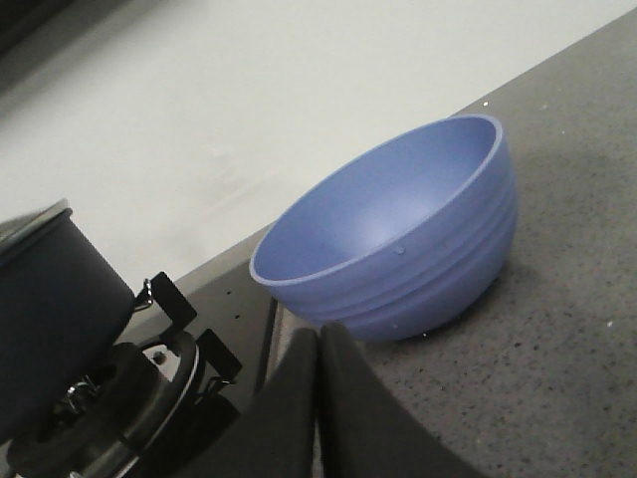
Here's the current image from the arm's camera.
> Jaw opening for the blue bowl located at [388, 249], in millimeters?
119
